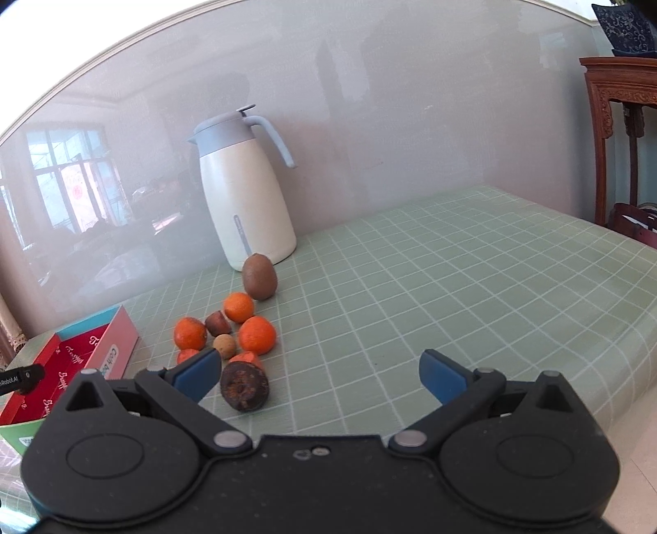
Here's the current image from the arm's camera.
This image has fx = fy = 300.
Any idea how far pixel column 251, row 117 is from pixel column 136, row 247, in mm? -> 371 millimetres
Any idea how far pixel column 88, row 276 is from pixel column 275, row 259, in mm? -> 479 millimetres
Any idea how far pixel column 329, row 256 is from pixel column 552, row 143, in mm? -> 746 millimetres
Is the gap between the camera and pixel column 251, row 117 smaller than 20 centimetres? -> no
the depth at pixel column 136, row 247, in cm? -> 56.9 centimetres
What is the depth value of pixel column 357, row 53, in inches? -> 19.2 inches
